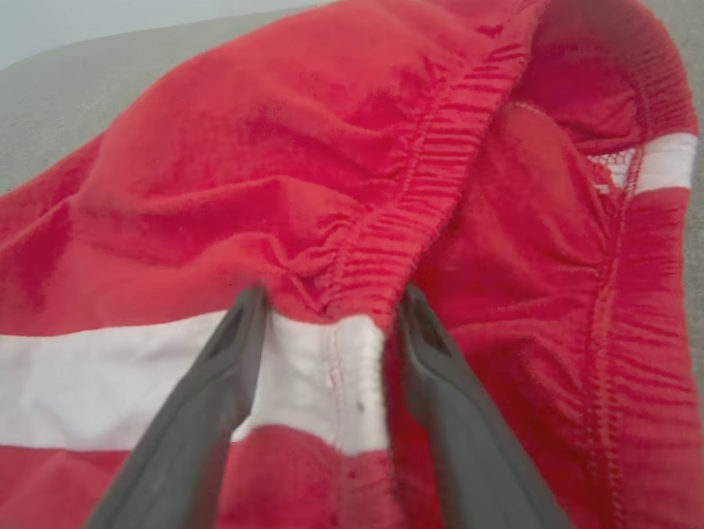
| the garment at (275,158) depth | 13.7 cm |
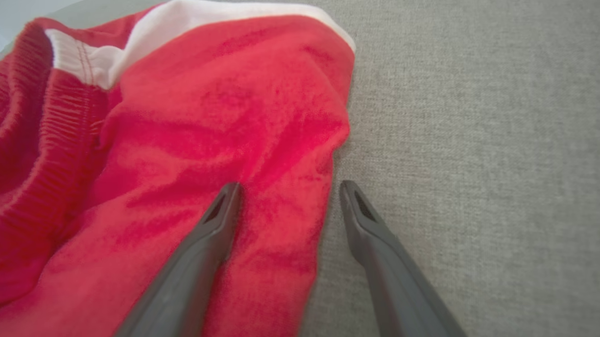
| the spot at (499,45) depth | 11.5 cm |
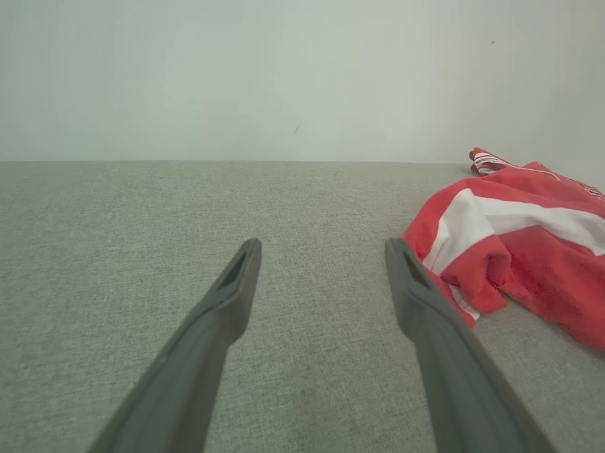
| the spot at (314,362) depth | 17.9 cm |
